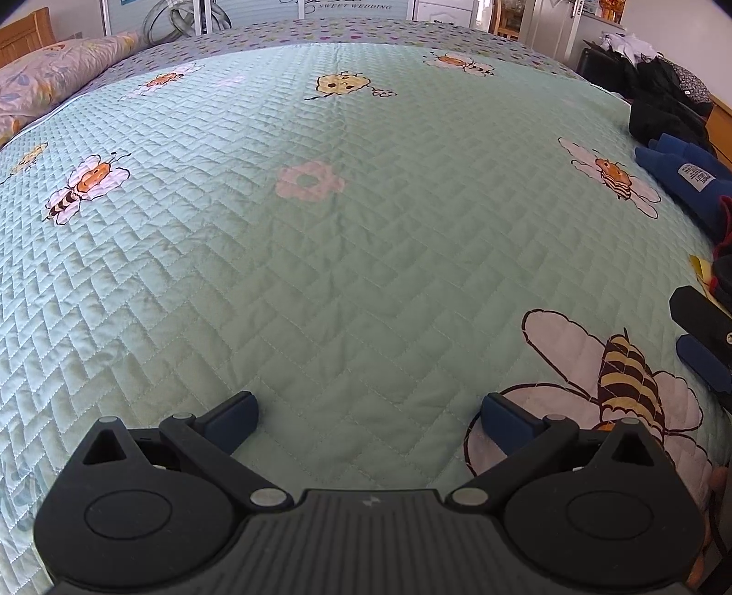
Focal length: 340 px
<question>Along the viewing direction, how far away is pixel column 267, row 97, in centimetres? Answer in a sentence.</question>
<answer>The camera sees pixel column 267, row 97 at a depth of 36.2cm.</answer>
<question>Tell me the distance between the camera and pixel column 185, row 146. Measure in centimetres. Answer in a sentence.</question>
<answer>The depth at pixel column 185, row 146 is 28.3cm.</answer>
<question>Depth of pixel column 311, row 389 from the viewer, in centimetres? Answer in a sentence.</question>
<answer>The camera sees pixel column 311, row 389 at a depth of 14.4cm.</answer>
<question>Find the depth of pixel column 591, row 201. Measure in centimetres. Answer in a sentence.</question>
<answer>The depth at pixel column 591, row 201 is 25.9cm.</answer>
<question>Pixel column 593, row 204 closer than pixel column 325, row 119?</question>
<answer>Yes.</answer>
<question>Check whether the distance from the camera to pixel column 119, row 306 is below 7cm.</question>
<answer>No.</answer>
